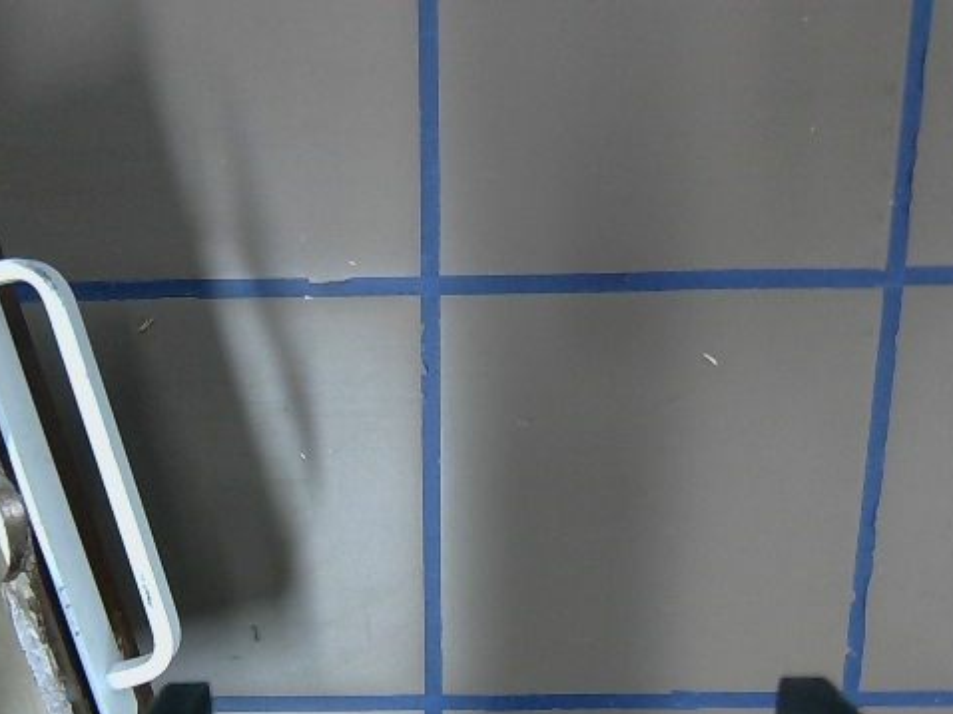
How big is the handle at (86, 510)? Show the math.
True span ≈ 16.4 cm
Edge pixels: (2, 260), (144, 681)
Span in the image = √((144 - 2)² + (681 - 260)²) = 444 px
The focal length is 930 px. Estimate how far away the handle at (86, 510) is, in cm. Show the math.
Distance from the camera = focal length · true span / span in the image = 930 · 16.4 / 444 = 34.4 cm
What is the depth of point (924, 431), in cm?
49.9
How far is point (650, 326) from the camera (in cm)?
48.7
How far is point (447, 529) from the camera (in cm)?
51.5
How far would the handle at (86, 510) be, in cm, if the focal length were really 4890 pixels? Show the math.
Distance from the camera = focal length · true span / span in the image = 4890 · 16.4 / 444 = 180.6 cm
